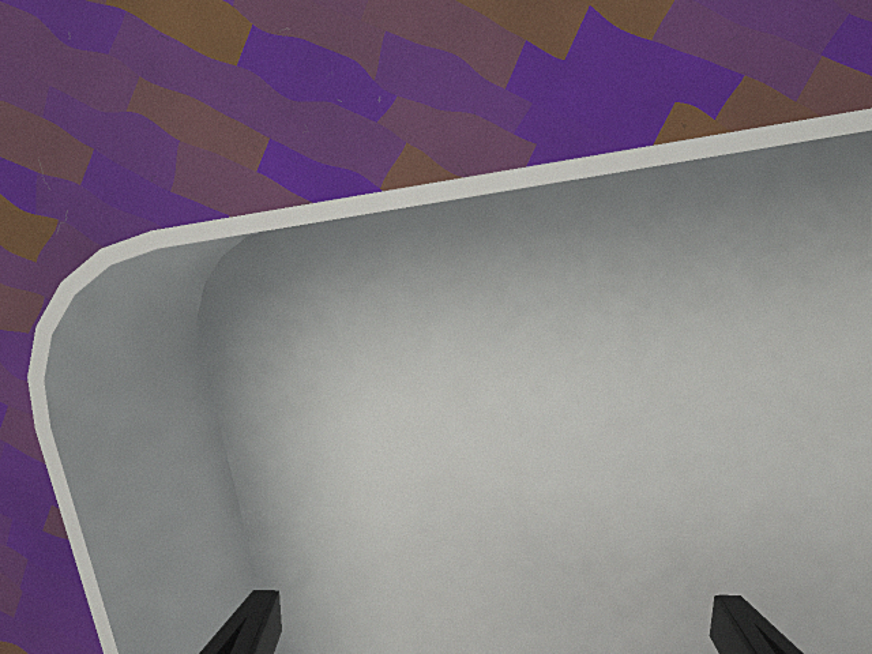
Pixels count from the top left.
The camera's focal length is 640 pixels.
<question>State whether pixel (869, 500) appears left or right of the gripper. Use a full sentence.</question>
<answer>Relative to the end effector, pixel (869, 500) falls on the right.</answer>
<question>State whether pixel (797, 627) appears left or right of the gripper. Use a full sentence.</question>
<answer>Relative to the end effector, pixel (797, 627) falls on the right.</answer>
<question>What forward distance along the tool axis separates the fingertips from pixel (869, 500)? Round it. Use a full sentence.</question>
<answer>The gripper's remaining advance to be level with pixel (869, 500) is 6 centimeters.</answer>
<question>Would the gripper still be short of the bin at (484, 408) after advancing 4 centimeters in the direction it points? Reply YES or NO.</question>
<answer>YES</answer>
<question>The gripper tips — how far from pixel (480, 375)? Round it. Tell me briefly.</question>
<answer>Pixel (480, 375) lies roughly 8 centimeters from the fingertips.</answer>
